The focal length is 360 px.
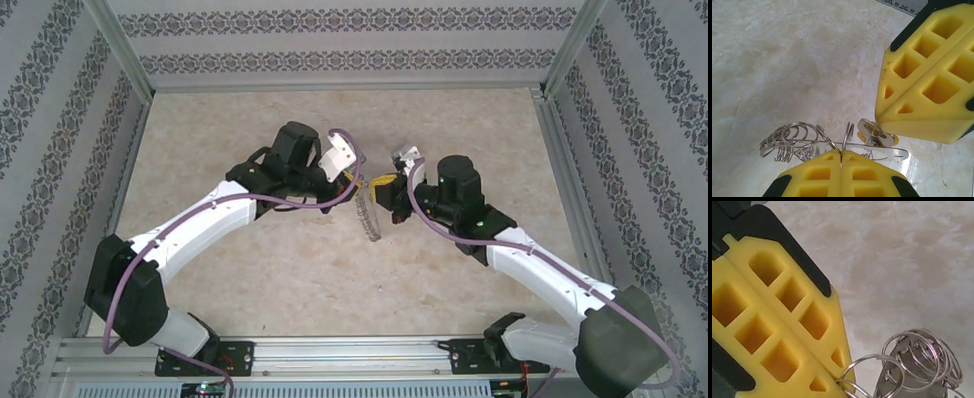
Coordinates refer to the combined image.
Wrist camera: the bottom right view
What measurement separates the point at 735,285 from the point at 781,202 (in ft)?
2.038

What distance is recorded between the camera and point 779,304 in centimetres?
11.2

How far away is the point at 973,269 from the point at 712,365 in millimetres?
385

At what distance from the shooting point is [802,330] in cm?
11.4

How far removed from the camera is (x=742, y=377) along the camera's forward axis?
9.8cm

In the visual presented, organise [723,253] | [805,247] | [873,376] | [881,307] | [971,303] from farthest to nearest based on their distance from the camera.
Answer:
[805,247], [881,307], [971,303], [873,376], [723,253]

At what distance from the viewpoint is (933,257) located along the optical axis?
18.11 inches

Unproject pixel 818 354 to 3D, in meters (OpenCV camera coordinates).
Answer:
(-0.008, 0.018, 0.115)

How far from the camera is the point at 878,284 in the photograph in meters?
0.453

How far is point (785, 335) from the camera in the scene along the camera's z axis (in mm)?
109

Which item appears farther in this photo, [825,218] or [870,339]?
[825,218]

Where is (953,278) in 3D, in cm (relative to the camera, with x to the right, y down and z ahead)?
(13.1, -2.5, 42.5)

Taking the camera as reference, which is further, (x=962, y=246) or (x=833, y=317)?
(x=962, y=246)

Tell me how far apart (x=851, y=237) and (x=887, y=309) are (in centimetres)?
16.4

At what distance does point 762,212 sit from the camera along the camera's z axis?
0.118 m

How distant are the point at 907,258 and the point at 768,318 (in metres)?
0.385

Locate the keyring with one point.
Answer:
[921,371]

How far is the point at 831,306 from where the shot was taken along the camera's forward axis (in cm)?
12.5
